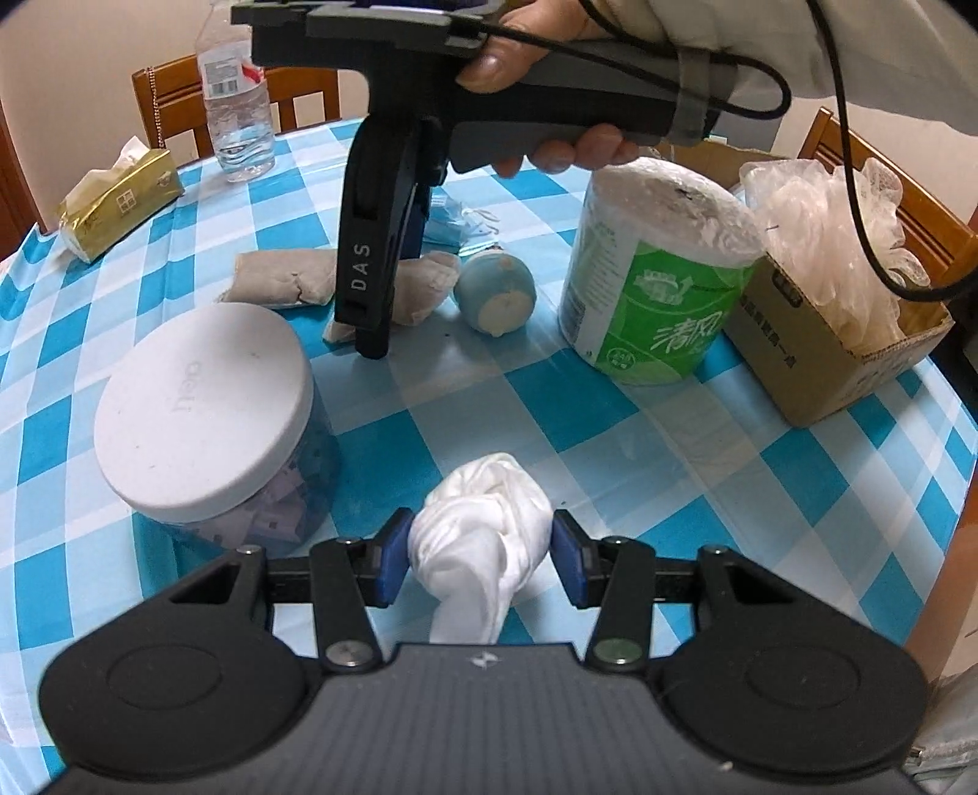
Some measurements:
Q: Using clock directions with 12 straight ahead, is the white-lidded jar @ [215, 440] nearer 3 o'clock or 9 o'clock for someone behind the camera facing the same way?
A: 9 o'clock
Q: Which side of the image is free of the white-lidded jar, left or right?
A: Right
